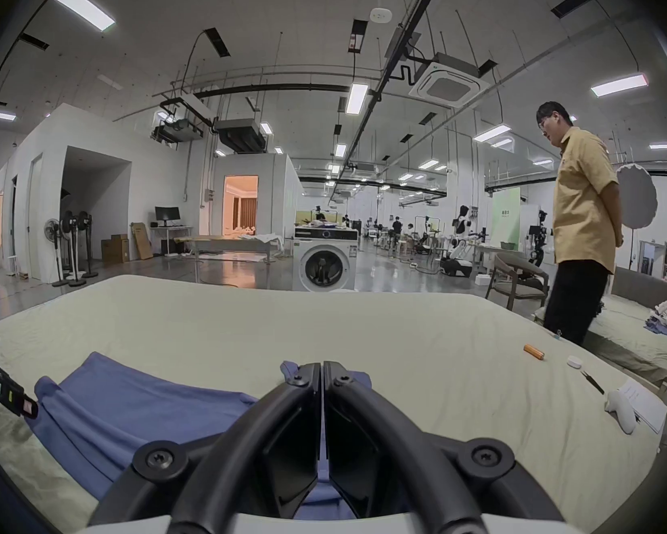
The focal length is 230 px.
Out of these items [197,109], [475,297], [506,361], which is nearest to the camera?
[506,361]

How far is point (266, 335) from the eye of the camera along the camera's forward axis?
22.78 inches

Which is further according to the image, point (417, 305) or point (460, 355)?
point (417, 305)

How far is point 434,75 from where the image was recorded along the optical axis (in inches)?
91.99

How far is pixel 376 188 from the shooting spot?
7893 mm

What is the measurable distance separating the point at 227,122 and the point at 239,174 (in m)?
1.85

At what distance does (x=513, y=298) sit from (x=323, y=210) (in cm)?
690.5

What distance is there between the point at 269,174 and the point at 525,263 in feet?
21.54

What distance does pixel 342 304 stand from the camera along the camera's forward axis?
33.81 inches

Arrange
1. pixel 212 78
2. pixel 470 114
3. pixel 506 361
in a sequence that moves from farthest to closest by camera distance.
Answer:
pixel 470 114
pixel 212 78
pixel 506 361

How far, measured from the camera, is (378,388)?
1.300 feet

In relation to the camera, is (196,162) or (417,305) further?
(196,162)

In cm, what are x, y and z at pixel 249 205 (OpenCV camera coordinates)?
(-262.6, -193.0, 668.0)

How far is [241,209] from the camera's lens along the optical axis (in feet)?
21.88

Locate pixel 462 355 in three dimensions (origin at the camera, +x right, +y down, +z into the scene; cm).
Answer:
(33.0, 22.6, 50.2)

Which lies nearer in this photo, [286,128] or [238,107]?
[238,107]

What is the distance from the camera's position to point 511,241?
399.7cm

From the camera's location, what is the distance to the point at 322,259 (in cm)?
217.0

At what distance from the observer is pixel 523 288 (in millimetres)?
1755

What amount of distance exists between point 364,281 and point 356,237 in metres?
1.77

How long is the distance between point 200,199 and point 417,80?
19.493 ft

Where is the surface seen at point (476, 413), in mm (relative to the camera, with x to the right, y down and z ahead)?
(257, 261, 303)

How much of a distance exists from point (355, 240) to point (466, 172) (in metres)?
6.15
